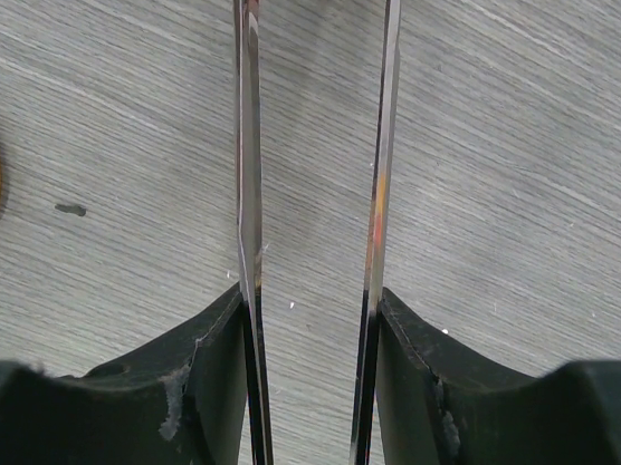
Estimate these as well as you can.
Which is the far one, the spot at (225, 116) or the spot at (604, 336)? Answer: the spot at (604, 336)
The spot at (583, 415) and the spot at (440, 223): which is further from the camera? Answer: the spot at (440, 223)
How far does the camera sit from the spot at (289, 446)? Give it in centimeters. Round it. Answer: approx. 24 cm
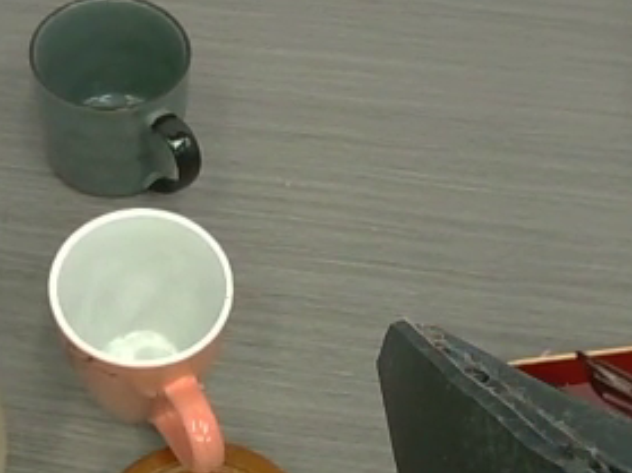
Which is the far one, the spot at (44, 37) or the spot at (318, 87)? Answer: the spot at (318, 87)
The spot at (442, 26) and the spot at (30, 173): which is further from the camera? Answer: the spot at (442, 26)
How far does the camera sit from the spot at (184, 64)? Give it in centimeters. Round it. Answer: approx. 49 cm
